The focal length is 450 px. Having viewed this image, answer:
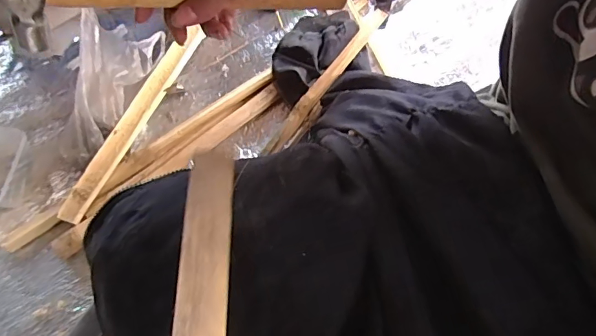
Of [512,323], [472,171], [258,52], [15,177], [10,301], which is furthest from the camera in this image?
[258,52]

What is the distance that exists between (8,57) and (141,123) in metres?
0.268

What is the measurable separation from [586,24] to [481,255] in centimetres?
16.3

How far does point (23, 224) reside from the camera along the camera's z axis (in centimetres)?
56.6

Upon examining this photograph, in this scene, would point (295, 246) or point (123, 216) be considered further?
point (123, 216)

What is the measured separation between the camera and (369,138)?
1.270ft

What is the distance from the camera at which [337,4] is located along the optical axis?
40.0cm

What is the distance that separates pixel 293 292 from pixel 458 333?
0.118 m

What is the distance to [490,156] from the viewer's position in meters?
0.359

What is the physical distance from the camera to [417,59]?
639 mm

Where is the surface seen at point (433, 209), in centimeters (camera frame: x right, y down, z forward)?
(10.2, 3.1, 33.2)

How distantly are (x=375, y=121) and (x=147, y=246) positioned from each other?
221 millimetres

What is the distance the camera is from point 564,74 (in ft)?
1.022

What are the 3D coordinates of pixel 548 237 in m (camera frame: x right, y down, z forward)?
(0.179, 0.049, 0.314)

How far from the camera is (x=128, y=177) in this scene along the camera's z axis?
0.583 metres

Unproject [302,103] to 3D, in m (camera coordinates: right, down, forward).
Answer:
(0.007, -0.087, 0.597)

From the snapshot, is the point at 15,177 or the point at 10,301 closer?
the point at 10,301

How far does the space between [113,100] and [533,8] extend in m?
0.507

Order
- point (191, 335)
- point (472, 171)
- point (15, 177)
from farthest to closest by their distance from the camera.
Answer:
1. point (15, 177)
2. point (472, 171)
3. point (191, 335)

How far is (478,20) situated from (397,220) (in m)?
0.459

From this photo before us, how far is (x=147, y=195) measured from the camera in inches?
14.09

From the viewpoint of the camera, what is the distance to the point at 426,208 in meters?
0.332

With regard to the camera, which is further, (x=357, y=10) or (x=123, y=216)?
(x=357, y=10)
